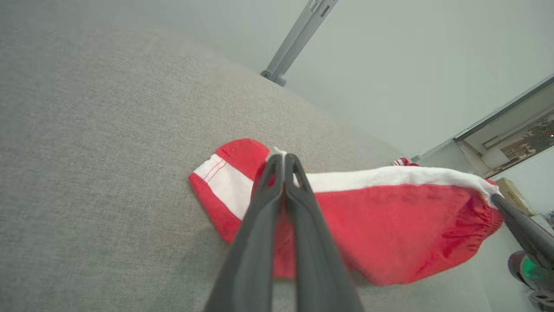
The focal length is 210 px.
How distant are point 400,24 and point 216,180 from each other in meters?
0.774

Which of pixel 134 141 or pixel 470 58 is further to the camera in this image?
pixel 470 58

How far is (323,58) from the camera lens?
2.402 feet

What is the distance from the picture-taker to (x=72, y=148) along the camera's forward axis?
0.531 ft

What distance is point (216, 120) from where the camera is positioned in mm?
263

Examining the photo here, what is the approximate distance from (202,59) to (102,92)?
16.5 centimetres

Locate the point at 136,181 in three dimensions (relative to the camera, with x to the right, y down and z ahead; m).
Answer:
(-0.119, 0.027, 0.175)

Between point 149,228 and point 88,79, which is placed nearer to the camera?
point 149,228

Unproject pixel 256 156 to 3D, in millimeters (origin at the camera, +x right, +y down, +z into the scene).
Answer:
(-23, 8, 241)

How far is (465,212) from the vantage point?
0.770 ft

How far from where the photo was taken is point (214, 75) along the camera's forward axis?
0.321 m

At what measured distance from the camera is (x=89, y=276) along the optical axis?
0.428 feet

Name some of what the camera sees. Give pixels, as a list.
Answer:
- white-edged garment (389, 225)

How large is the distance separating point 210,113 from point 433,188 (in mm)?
270

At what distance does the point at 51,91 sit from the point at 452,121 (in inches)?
53.78

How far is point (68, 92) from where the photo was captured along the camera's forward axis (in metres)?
0.184

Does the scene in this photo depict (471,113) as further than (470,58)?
Yes

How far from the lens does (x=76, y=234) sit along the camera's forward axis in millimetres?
137
